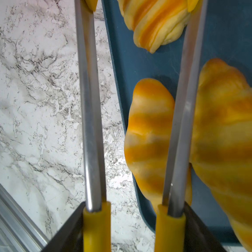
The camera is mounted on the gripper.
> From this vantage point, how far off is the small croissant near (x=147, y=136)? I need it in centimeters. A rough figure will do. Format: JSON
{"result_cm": 13}
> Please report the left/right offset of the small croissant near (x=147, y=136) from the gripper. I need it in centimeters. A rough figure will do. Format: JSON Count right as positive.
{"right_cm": 1}
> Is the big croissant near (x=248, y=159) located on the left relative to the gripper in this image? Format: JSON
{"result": false}
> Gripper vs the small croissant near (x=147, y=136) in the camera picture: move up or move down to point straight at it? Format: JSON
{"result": "up"}
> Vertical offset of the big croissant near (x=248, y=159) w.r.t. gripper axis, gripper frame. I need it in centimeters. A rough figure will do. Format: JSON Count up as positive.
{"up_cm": 3}
